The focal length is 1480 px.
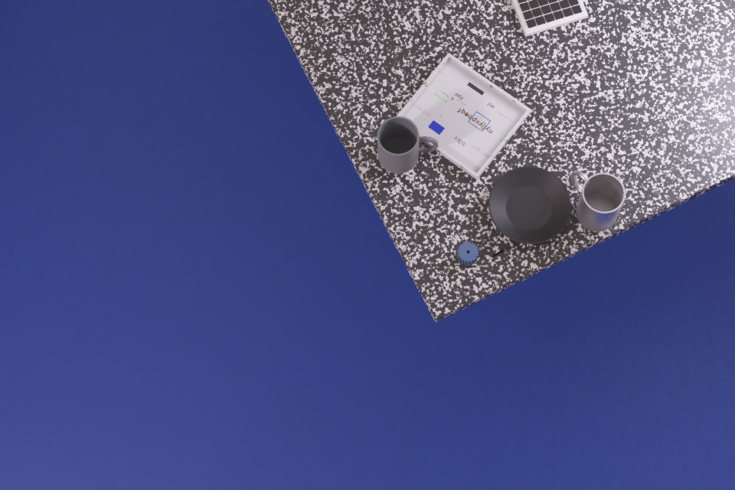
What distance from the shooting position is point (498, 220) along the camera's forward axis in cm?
277.3

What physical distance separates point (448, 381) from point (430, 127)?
957mm

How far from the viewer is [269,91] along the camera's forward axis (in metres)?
3.866

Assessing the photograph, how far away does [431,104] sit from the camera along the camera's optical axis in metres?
2.862

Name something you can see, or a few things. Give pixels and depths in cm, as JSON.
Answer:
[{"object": "gear", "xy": [468, 253], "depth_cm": 275.0}]

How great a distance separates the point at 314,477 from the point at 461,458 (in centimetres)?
35.6

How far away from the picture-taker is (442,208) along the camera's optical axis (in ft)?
9.186

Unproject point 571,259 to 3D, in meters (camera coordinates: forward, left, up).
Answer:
(3.708, -0.511, -0.037)

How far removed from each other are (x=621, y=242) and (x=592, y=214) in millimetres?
1044

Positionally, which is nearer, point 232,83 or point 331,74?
point 331,74

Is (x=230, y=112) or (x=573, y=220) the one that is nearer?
(x=573, y=220)

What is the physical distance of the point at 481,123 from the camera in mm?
2848

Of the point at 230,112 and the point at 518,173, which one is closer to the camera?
the point at 518,173

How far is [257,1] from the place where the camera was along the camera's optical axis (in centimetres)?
394.6

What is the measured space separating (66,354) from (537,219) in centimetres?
141.5

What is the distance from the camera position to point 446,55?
2.881 m

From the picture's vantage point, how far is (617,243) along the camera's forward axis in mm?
3719

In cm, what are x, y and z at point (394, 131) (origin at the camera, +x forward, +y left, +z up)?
(281.5, -5.2, 21.6)
